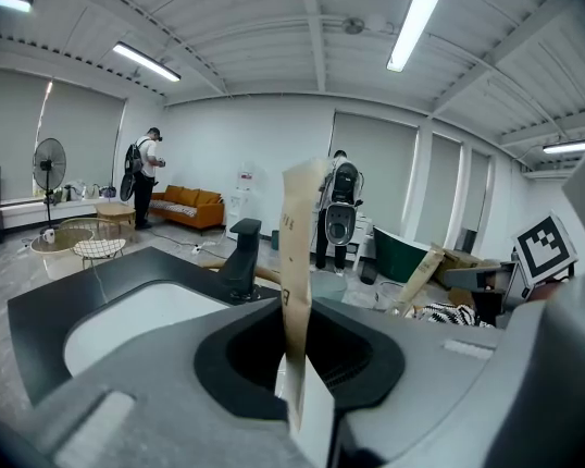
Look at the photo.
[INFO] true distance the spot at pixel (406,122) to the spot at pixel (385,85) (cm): 80
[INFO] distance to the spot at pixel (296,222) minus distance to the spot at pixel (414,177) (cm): -235
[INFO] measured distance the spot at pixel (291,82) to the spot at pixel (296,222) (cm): 341
